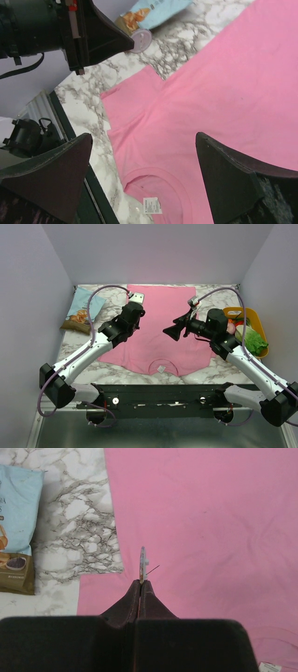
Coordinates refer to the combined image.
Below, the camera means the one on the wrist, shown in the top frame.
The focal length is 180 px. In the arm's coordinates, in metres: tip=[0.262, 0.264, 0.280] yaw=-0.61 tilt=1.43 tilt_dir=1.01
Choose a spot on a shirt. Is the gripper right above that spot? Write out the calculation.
Shirt: at (223, 79)
Where the gripper would land: (194, 187)
Offset right in the picture ≈ 0.103 m
Offset up in the picture ≈ 0.235 m
Picture right, in the arm's axes = (cos(yaw), sin(yaw)) = (cos(-0.61), sin(-0.61)) = (0.820, -0.573)
Picture up, in the arm's axes = (-sin(yaw), cos(yaw)) = (0.573, 0.820)
Move = offset right * picture right + offset up * picture up = 0.103 * (0.820, -0.573) + 0.235 * (0.573, 0.820) = (0.219, 0.134) m
New position = tip + move = (0.262, 0.264) + (0.219, 0.134) = (0.481, 0.398) m
Length of the move = sqrt(0.219^2 + 0.134^2) = 0.257 m
Lined up (within 0.02 m)? 0.257 >= 0.02, so no
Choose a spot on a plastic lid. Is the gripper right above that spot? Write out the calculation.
Plastic lid: at (141, 42)
Where the gripper would land: (194, 187)
Offset right in the picture ≈ -0.023 m
Offset up in the picture ≈ 0.179 m
Picture right, in the arm's axes = (cos(yaw), sin(yaw)) = (cos(-0.61), sin(-0.61)) = (0.820, -0.573)
Picture up, in the arm's axes = (-sin(yaw), cos(yaw)) = (0.573, 0.820)
Move = offset right * picture right + offset up * picture up = -0.023 * (0.820, -0.573) + 0.179 * (0.573, 0.820) = (0.084, 0.160) m
New position = tip + move = (0.262, 0.264) + (0.084, 0.160) = (0.346, 0.424) m
Length of the move = sqrt(0.084^2 + 0.160^2) = 0.181 m
Lined up (within 0.02 m)? 0.181 >= 0.02, so no
